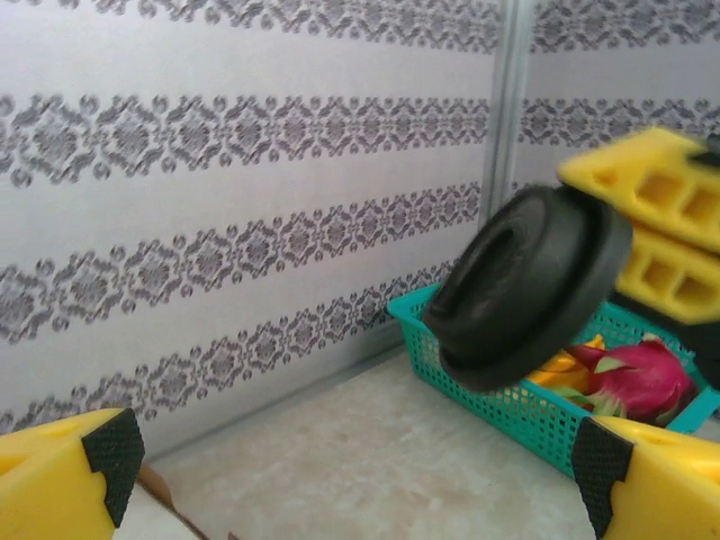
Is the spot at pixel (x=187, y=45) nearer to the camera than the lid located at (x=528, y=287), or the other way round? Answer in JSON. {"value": "lid located at (x=528, y=287)"}
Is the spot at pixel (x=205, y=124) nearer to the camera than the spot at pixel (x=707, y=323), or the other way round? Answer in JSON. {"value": "spot at pixel (x=707, y=323)"}
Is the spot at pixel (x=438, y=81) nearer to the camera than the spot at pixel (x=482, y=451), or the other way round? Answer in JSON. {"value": "spot at pixel (x=482, y=451)"}
